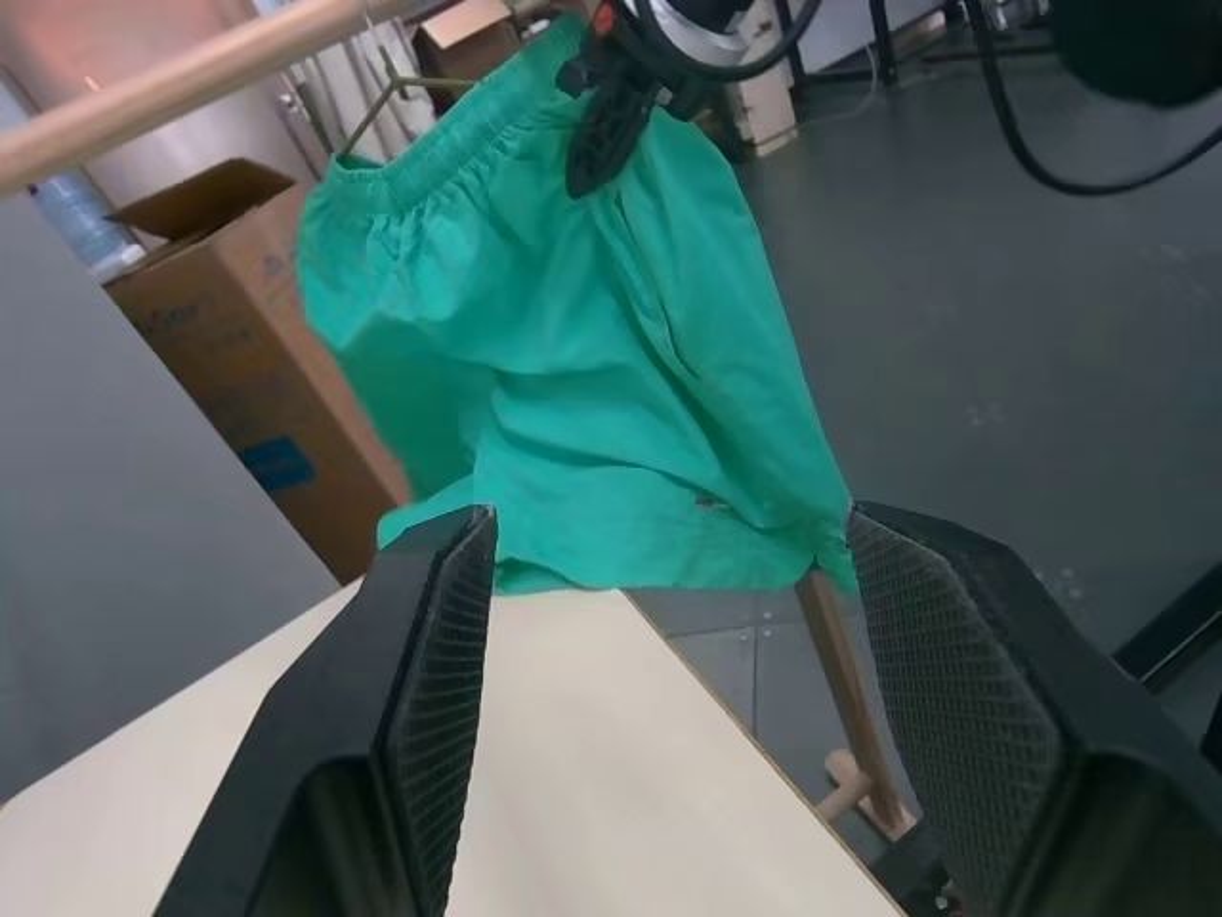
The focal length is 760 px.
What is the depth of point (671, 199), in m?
0.371
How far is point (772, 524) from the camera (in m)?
0.433
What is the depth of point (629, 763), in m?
0.319
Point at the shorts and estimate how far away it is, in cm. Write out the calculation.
Location: (575, 365)
Edges: (466, 95), (637, 588)
Apparent size = √((637 - 466)² + (588 - 95)²) = 522 px
Real size ≈ 26.9 cm
Depth = focal length × real size / apparent size = 760 × 26.9 / 522 = 39.2 cm
